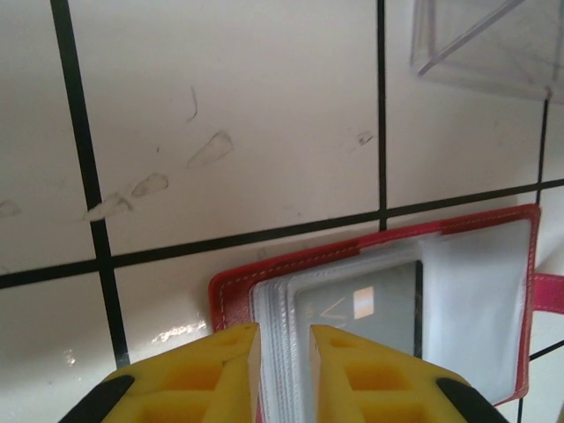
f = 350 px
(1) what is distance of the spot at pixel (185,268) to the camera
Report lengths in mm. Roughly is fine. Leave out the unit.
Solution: 110
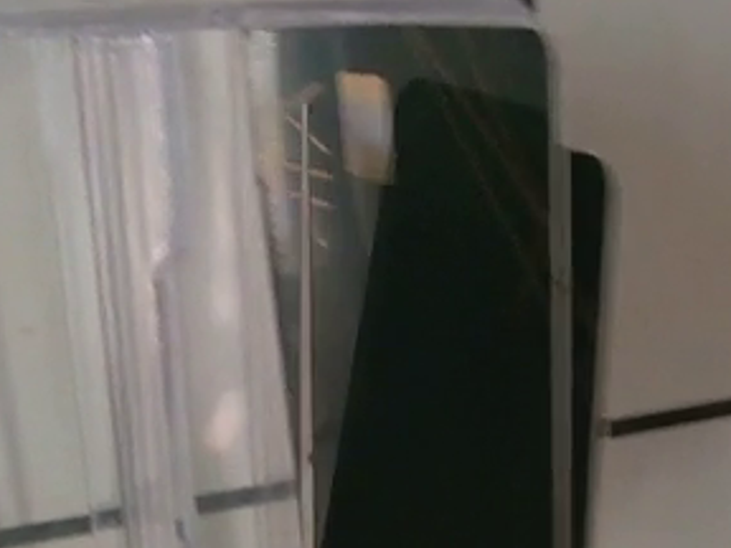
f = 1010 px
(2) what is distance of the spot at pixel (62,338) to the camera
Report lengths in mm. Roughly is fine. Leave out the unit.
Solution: 159
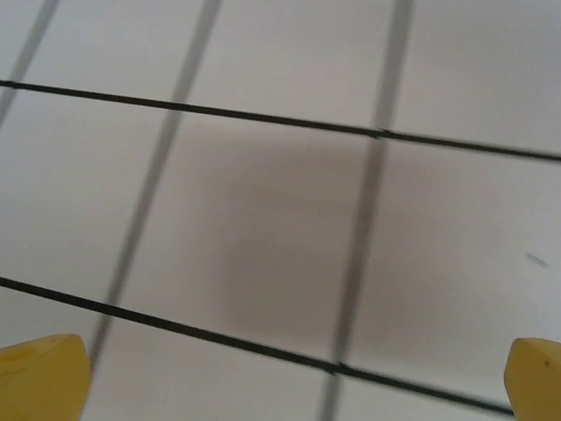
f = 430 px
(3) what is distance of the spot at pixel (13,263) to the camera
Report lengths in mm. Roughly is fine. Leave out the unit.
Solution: 203
